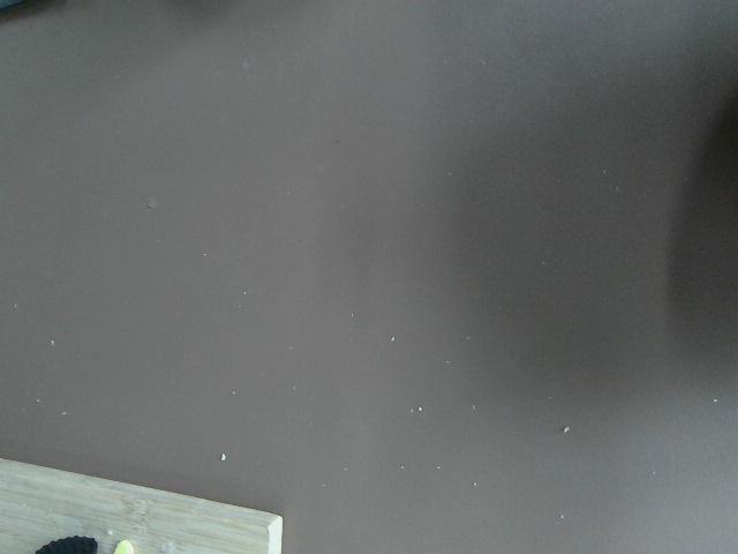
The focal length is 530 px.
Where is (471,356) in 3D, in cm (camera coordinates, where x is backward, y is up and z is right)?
(-28.1, -4.3, 5.3)

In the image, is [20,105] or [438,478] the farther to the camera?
[20,105]

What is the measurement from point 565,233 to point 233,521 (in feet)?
0.80

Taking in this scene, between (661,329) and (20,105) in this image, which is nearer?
(661,329)

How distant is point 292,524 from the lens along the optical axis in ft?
1.01

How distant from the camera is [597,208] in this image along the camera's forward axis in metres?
0.26

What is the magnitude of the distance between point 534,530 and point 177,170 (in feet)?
0.94

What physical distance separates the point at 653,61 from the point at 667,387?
0.16m

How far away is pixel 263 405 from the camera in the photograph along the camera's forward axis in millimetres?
313

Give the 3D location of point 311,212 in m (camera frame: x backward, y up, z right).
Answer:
(-0.305, 0.036, -0.033)

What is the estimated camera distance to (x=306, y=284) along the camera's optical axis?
30.6 cm

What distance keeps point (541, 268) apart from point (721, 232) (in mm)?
82

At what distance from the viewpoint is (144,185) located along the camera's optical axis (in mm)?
335

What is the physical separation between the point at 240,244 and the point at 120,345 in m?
0.11

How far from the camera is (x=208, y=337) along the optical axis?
324 mm

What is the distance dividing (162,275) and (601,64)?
0.27 metres

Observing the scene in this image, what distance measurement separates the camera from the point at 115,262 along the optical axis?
0.34 m

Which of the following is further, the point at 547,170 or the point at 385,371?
the point at 385,371

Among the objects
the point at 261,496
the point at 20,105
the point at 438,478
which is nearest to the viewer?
the point at 438,478

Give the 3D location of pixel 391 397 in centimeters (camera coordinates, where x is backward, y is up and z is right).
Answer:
(-29.3, -6.7, 1.2)

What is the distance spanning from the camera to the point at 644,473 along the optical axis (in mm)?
258

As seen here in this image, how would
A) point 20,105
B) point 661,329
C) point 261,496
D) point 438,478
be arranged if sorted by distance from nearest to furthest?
point 661,329, point 438,478, point 261,496, point 20,105

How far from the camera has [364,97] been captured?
0.30 metres
